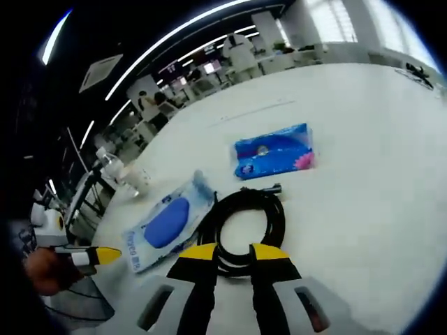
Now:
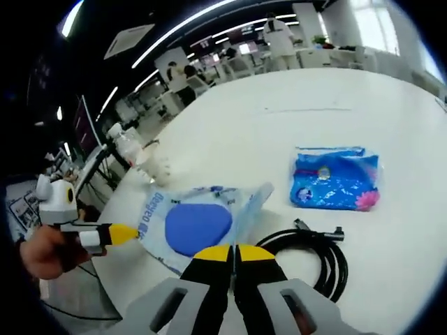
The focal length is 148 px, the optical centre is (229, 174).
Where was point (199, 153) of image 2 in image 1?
[170, 164]
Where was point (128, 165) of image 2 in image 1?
[113, 189]
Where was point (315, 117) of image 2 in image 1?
[261, 114]
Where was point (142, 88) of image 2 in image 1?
[117, 120]
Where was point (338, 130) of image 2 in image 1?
[280, 118]
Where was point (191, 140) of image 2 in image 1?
[164, 157]
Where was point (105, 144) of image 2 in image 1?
[92, 171]
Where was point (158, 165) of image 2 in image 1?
[137, 178]
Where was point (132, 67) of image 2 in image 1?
[105, 99]
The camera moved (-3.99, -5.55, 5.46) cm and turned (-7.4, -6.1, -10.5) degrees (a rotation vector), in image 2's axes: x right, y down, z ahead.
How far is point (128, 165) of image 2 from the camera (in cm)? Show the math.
Match in image 1: (113, 189)
Lens distortion: too large to triangulate
Depth: about 62.7 cm
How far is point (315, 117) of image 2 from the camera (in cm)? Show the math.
Match in image 1: (261, 114)
Lens distortion: too large to triangulate
Depth: about 28.0 cm
